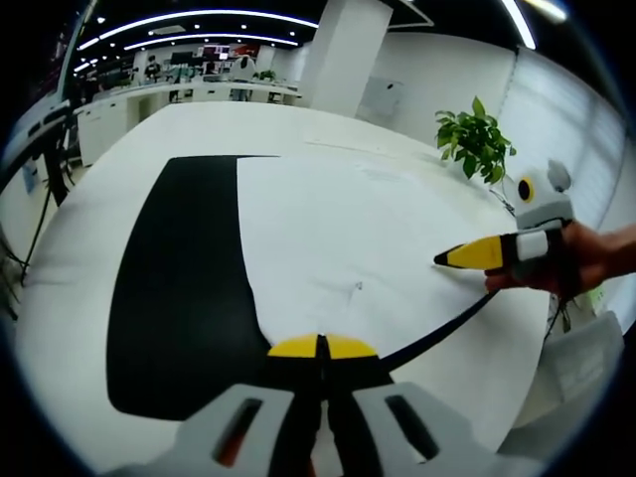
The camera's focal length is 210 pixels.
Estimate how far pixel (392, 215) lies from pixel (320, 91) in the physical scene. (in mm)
2732 mm

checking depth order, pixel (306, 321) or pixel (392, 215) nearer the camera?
Pixel (306, 321)

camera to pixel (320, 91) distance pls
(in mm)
2240 mm

